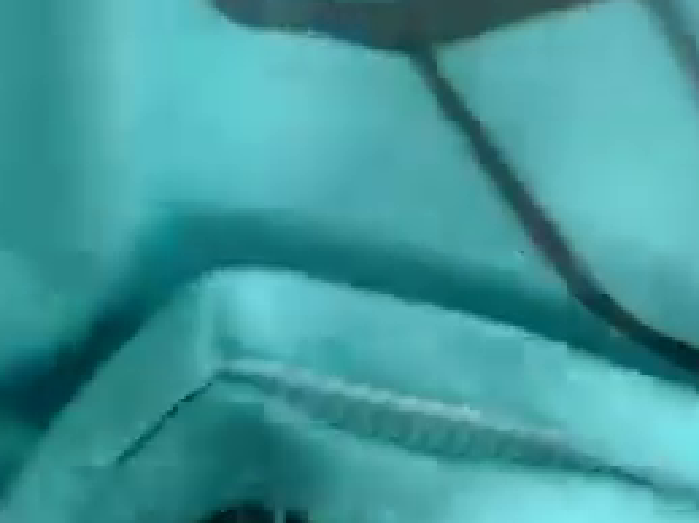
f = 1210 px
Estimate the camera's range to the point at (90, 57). About 11.7 cm.
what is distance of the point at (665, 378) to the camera About 12.8 cm.
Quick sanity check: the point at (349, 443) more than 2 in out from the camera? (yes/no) Yes.
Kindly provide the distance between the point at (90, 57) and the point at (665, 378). About 6.7 cm.
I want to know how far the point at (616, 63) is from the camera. About 11.7 cm.
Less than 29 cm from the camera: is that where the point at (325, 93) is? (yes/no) Yes.
